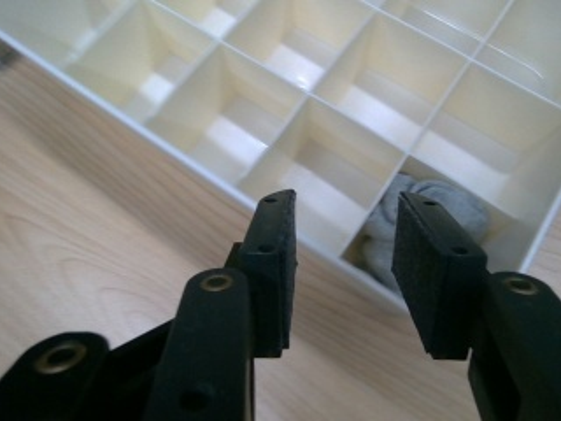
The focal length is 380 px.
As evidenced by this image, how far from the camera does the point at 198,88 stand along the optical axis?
0.214 metres

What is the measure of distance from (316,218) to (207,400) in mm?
175

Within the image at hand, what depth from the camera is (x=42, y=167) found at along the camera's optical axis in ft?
0.815

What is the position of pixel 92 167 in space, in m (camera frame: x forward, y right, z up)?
(0.245, -0.115, 0.026)

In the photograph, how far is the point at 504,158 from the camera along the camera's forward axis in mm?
217

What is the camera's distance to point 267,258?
74 millimetres

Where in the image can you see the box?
(547, 156)

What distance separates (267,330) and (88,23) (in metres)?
0.260

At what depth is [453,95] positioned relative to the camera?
8.40 inches

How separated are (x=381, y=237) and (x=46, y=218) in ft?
0.642

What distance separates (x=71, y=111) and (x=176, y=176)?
0.282ft

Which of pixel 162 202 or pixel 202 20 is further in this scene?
pixel 202 20

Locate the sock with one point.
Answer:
(463, 207)

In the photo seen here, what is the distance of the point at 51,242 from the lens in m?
0.234

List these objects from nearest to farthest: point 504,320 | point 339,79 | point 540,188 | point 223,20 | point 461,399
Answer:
point 504,320, point 540,188, point 461,399, point 339,79, point 223,20

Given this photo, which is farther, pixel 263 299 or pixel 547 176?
pixel 547 176

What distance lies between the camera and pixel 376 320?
0.662 feet

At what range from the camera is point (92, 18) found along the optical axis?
25.8 cm

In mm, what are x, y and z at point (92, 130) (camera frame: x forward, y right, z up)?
(252, -118, 51)
